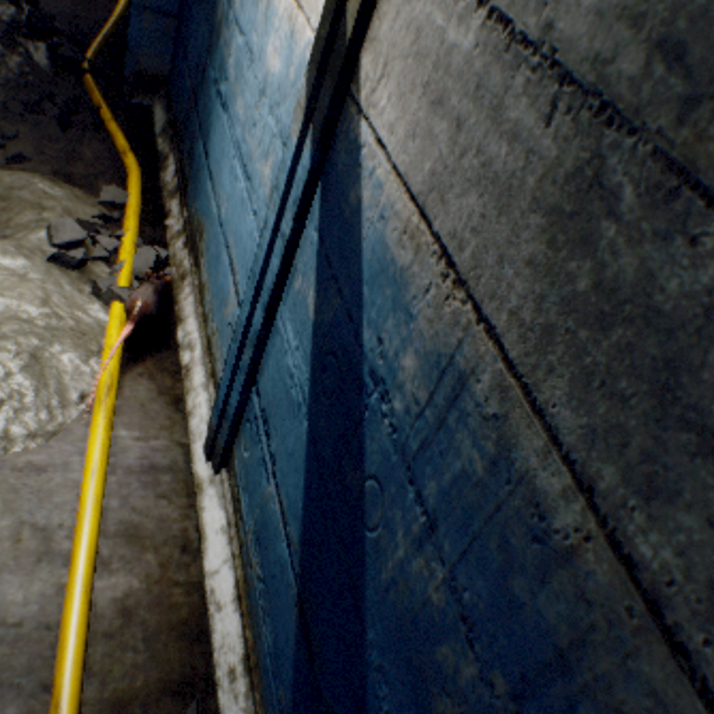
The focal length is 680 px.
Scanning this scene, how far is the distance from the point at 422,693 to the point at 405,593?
0.55 feet

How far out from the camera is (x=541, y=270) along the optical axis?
3.16 ft

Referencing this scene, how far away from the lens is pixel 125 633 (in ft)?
6.85

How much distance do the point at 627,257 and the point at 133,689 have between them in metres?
1.88

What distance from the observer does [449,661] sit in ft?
3.53

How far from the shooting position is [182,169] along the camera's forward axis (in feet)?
13.3

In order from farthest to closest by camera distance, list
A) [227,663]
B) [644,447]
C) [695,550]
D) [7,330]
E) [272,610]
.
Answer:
[7,330], [227,663], [272,610], [644,447], [695,550]

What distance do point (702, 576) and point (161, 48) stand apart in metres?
5.08

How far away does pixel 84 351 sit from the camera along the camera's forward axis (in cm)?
286

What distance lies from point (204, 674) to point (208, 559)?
388 mm

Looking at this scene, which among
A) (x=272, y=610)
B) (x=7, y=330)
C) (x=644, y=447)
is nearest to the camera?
(x=644, y=447)

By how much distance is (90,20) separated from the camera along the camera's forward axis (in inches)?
235

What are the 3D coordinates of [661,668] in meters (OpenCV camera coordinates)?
(0.32, 0.33, 0.72)

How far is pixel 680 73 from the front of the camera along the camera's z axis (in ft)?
2.57

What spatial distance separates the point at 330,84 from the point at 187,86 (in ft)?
9.08

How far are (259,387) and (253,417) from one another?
0.11 meters

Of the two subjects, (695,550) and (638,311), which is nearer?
(695,550)

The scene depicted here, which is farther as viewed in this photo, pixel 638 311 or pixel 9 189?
pixel 9 189

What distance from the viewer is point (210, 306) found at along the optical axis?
3.01 metres

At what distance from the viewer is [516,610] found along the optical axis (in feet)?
3.09

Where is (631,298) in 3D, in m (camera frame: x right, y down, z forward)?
(0.31, -0.06, 0.81)

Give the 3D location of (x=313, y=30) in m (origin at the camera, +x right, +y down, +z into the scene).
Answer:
(-0.13, -0.91, 1.97)

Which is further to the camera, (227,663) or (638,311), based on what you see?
(227,663)
